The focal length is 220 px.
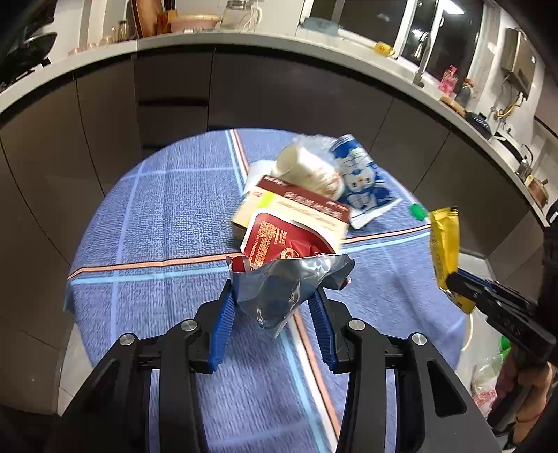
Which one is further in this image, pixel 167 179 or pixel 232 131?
pixel 232 131

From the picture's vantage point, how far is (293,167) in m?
0.225

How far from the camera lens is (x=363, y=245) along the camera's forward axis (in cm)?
26.5

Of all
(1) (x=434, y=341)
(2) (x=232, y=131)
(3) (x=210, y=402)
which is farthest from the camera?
(2) (x=232, y=131)

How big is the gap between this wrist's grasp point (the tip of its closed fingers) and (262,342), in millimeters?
70

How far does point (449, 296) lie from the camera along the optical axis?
16.6 cm

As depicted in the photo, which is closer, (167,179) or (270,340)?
(270,340)

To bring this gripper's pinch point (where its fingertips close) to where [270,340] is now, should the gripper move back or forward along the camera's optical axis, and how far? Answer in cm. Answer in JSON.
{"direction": "forward", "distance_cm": 3.9}

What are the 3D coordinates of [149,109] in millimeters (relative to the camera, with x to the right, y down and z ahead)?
(-551, -549, 704)

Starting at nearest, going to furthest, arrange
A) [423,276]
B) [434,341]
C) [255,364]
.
[255,364] < [434,341] < [423,276]

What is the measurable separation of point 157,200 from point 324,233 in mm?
209

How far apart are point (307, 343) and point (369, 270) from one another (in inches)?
4.76

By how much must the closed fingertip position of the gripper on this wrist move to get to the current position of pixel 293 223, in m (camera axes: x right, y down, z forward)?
(0.015, -0.043, 0.035)

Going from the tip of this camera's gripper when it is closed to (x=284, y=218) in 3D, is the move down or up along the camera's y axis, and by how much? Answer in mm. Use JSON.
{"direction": "up", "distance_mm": 47}

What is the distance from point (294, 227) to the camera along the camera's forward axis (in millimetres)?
165

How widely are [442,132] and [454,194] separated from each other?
16.11 inches

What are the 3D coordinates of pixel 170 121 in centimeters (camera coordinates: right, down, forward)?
(-45.4, -49.4, 75.5)

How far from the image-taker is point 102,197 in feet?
2.127

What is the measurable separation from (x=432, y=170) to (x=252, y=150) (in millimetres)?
923

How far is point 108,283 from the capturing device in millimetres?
163

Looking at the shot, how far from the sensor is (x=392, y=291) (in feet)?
0.738

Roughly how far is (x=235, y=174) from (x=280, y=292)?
248 mm

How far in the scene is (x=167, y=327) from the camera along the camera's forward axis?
15.6 cm

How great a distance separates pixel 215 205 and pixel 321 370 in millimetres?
219

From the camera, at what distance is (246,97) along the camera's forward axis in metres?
0.678

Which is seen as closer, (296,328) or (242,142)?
(296,328)

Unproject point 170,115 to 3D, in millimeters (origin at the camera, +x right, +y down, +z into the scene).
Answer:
(-448, -510, 737)
